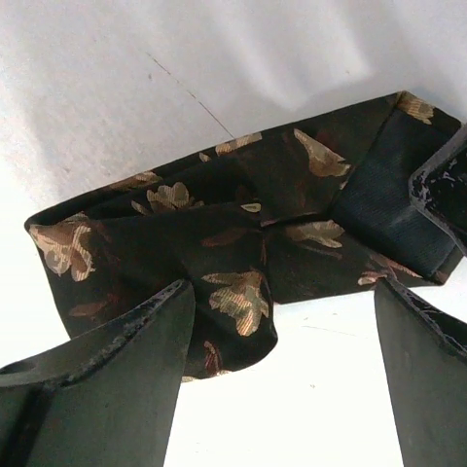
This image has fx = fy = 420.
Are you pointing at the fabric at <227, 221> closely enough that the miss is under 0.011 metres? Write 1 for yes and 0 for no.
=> 0
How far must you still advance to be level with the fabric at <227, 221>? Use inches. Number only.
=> 0.7
